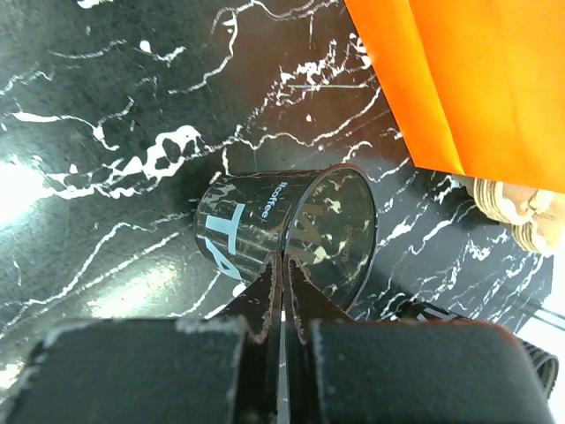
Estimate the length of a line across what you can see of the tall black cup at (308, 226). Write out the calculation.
Actual span ≈ 11.5 cm
Opposite edges: (202, 198), (375, 244)
Apparent span = √((375 − 202)² + (244 − 198)²) = 179 px
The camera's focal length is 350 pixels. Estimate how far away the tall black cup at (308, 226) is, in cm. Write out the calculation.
Distance = focal length × actual span / apparent span = 350 × 11.5 / 179 = 22.5 cm
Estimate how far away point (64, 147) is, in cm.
19.5
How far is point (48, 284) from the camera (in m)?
0.21
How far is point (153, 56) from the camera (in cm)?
20.7
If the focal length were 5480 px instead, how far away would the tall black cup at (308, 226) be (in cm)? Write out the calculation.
Distance = focal length × actual span / apparent span = 5480 × 11.5 / 179 = 352.1 cm
